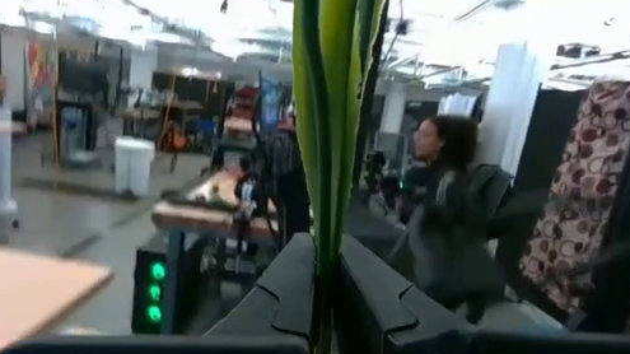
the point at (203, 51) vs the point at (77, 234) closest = The point at (77, 234)
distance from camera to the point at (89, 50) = 4.9 m
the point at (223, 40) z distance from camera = 5.0 m
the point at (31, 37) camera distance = 4.7 m
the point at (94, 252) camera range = 2.9 m
